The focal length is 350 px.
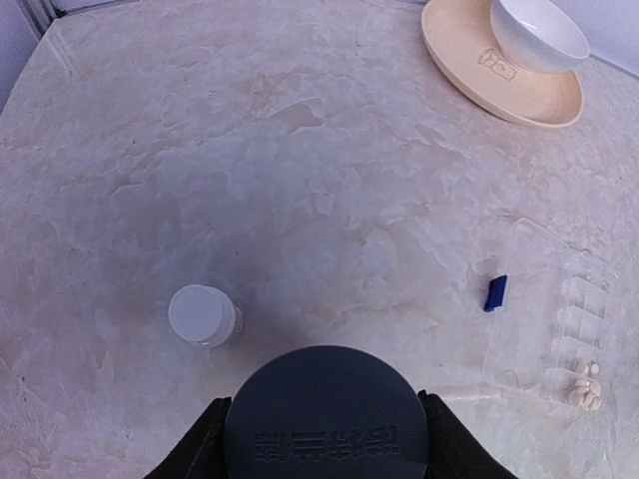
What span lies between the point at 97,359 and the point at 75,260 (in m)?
0.076

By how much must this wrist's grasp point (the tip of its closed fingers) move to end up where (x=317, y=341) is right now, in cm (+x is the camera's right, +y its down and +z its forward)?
(-0.4, 1.5, 12.6)

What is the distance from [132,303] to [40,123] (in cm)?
21.7

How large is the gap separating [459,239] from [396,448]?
20.6 cm

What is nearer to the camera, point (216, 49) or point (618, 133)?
point (216, 49)

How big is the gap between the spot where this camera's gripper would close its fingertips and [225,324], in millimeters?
90

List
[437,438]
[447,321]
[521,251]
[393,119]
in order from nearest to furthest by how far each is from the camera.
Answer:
[437,438] → [447,321] → [521,251] → [393,119]

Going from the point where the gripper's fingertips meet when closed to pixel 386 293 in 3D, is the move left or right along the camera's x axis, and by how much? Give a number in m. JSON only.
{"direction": "right", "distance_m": 0.043}

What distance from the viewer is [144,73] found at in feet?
0.914

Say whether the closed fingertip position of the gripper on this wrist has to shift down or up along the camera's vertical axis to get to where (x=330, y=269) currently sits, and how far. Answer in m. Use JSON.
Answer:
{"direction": "up", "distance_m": 0.031}

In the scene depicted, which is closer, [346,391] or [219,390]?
[346,391]

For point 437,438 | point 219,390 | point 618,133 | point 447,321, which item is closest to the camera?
point 437,438

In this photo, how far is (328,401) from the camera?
0.255 feet

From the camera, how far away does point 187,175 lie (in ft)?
0.816

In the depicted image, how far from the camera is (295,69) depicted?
0.290 metres

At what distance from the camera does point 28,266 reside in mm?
214

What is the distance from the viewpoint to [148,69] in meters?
0.280

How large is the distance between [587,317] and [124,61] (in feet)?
1.625

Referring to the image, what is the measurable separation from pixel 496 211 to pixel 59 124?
39.8 cm

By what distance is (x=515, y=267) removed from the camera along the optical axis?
0.249 meters

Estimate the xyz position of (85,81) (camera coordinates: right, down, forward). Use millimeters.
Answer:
(-235, -158, 273)

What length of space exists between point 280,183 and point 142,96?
157 millimetres

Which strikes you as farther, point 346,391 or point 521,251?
point 521,251

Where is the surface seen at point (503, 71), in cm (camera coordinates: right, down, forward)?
(19.7, -18.1, 31.4)

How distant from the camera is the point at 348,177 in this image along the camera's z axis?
260 millimetres

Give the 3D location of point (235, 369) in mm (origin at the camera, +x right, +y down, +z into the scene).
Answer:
(-54, 83, 210)

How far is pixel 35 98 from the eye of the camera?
264mm
